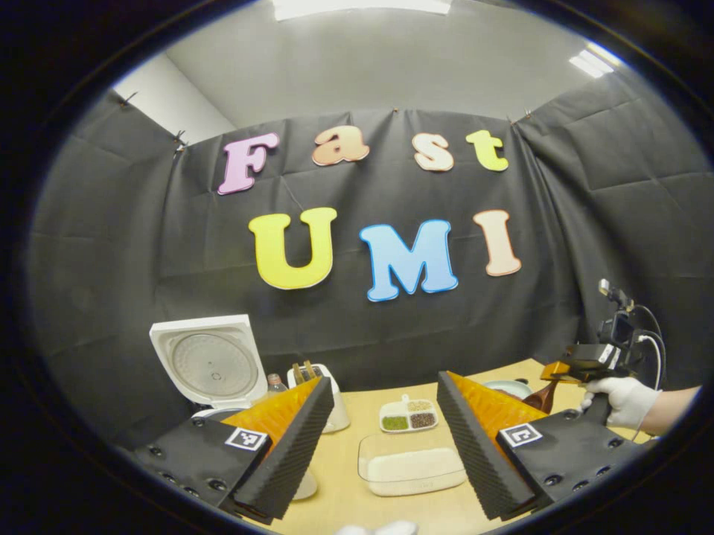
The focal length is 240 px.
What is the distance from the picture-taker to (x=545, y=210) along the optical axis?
81.7 centimetres

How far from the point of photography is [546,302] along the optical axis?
819 mm

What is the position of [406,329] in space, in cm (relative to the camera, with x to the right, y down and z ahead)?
(18.7, 27.2, 87.6)

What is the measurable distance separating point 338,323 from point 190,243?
2.487ft

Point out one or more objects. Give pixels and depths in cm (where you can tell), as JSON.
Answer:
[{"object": "white toaster-like box", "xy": [338, 415], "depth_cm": 54.5}, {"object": "spoon", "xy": [543, 398]}, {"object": "white rice cooker", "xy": [206, 364], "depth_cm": 43.4}]

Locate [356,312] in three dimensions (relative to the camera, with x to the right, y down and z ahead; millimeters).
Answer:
(-4, 192, 886)

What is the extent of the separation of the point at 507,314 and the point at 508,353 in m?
0.208

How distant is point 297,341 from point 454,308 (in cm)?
63.7

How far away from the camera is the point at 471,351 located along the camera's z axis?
84.9cm

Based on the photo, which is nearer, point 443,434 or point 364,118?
point 443,434

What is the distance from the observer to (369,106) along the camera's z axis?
72.41 inches

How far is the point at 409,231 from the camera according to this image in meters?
0.916

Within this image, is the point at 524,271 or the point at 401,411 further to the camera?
the point at 524,271

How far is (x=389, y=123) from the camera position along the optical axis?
0.967 m

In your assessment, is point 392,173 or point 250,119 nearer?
point 392,173

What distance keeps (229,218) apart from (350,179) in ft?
1.802

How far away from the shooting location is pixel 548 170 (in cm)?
76.8

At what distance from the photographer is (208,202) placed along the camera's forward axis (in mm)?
893
